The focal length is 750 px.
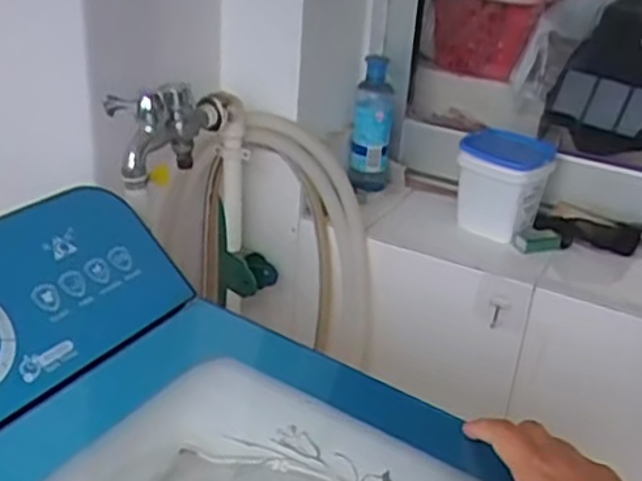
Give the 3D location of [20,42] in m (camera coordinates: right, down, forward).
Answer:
(-0.290, -0.191, 0.735)

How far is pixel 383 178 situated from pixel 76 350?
0.48 metres

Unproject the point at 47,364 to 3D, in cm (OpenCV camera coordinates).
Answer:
(-19.4, 8.8, 54.0)

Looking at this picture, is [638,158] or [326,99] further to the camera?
[326,99]

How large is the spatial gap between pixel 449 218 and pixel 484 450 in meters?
0.40

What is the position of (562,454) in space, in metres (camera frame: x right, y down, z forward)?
(0.163, 0.144, 0.496)

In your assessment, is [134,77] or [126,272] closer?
[126,272]

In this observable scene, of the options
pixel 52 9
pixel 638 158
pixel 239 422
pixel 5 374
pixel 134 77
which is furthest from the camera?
pixel 134 77

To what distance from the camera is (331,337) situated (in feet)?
3.03

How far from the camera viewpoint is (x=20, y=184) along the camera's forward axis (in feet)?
2.67

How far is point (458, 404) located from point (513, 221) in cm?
23.1

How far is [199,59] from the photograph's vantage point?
880 millimetres

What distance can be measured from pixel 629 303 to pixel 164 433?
22.76 inches

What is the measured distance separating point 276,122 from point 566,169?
34.0 cm

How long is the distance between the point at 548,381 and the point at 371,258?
237 mm

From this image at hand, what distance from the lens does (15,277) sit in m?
0.55

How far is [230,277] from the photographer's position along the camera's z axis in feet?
2.86

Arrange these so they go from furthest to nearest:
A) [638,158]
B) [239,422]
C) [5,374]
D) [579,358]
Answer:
[638,158]
[579,358]
[239,422]
[5,374]

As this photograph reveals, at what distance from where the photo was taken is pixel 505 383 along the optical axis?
32.84 inches

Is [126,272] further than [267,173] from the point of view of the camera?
No

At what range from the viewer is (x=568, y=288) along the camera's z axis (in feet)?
2.88

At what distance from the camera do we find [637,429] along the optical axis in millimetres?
784

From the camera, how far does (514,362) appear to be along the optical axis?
0.81 metres
